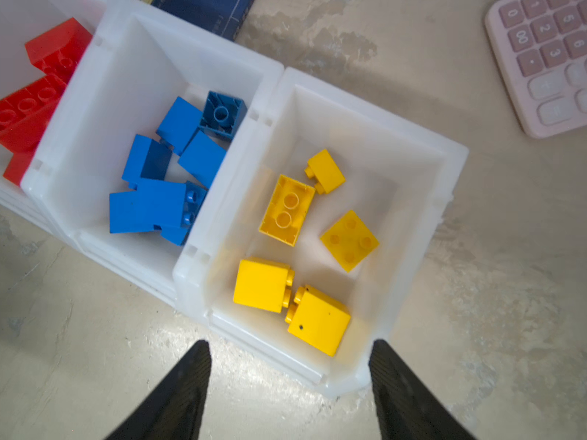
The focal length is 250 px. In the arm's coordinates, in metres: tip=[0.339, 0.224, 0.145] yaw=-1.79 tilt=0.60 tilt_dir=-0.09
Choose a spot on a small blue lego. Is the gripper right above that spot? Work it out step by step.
Small blue lego: at (181, 123)
Going straight down, the gripper lands at: (299, 303)
Offset right in the picture ≈ -0.106 m
Offset up in the picture ≈ 0.145 m
Picture right, in the arm's axes = (cos(yaw), sin(yaw)) = (cos(-1.79), sin(-1.79)) = (-0.217, -0.976)
Picture up, in the arm's axes = (-sin(yaw), cos(yaw)) = (0.976, -0.217)
Move = offset right × picture right + offset up × picture up = -0.106 × (-0.217, -0.976) + 0.145 × (0.976, -0.217) = (0.165, 0.072) m
Goal = tip + move = (0.339, 0.224) + (0.165, 0.072) = (0.504, 0.296) m
Length of the move = √(0.165² + 0.072²) = 0.180 m
Lined up (within 0.02 m)? 0.180 ≥ 0.02, so no
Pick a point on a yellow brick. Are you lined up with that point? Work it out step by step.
Yellow brick: at (349, 240)
Going straight down, the gripper lands at: (299, 303)
Offset right in the picture ≈ 0.038 m
Offset up in the picture ≈ 0.044 m
Picture right, in the arm's axes = (cos(yaw), sin(yaw)) = (cos(-1.79), sin(-1.79)) = (-0.217, -0.976)
Picture up, in the arm's axes = (-sin(yaw), cos(yaw)) = (0.976, -0.217)
Move = offset right × picture right + offset up × picture up = 0.038 × (-0.217, -0.976) + 0.044 × (0.976, -0.217) = (0.035, -0.047) m
Goal = tip + move = (0.339, 0.224) + (0.035, -0.047) = (0.374, 0.177) m
Length of the move = √(0.035² + (-0.047)²) = 0.059 m
Lined up (within 0.02 m)? 0.059 ≥ 0.02, so no
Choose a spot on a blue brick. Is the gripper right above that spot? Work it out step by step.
Blue brick: at (203, 156)
Going straight down, the gripper lands at: (299, 303)
Offset right in the picture ≈ -0.078 m
Offset up in the picture ≈ 0.110 m
Picture right, in the arm's axes = (cos(yaw), sin(yaw)) = (cos(-1.79), sin(-1.79)) = (-0.217, -0.976)
Picture up, in the arm's axes = (-sin(yaw), cos(yaw)) = (0.976, -0.217)
Move = offset right × picture right + offset up × picture up = -0.078 × (-0.217, -0.976) + 0.110 × (0.976, -0.217) = (0.124, 0.052) m
Goal = tip + move = (0.339, 0.224) + (0.124, 0.052) = (0.463, 0.276) m
Length of the move = √(0.124² + 0.052²) = 0.134 m
Lined up (within 0.02 m)? 0.134 ≥ 0.02, so no
